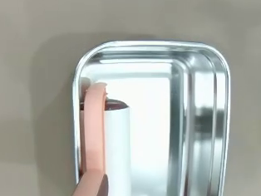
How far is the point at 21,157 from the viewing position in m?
0.24

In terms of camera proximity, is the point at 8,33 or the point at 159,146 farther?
the point at 159,146

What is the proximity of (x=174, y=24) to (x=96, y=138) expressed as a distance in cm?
14.1

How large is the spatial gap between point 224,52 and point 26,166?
223 mm

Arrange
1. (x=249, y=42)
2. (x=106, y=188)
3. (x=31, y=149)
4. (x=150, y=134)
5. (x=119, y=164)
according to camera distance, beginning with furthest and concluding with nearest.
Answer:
(x=249, y=42) > (x=150, y=134) > (x=31, y=149) > (x=119, y=164) > (x=106, y=188)

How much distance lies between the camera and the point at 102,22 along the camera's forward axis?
0.26 meters

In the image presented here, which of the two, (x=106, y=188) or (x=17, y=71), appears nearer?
(x=106, y=188)

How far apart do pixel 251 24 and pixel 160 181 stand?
197mm

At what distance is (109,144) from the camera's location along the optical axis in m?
0.22

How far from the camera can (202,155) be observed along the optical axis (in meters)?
0.27

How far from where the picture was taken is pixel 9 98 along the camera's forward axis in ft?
0.78

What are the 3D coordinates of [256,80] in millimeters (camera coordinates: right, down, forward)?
(142, -23, 322)

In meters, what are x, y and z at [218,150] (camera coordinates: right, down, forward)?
(0.076, 0.044, 0.250)

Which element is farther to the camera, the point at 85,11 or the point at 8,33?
the point at 85,11

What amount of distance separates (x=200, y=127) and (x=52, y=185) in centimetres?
14.6

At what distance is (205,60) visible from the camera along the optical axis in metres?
0.25

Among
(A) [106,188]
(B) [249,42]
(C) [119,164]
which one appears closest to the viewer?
(A) [106,188]

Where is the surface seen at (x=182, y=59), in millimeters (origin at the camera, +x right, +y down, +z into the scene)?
(47, -35, 271)

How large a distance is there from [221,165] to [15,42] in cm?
20.1

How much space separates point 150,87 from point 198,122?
55 millimetres

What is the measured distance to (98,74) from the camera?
258 millimetres

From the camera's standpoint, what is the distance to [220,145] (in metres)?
0.25

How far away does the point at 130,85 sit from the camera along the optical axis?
10.63 inches
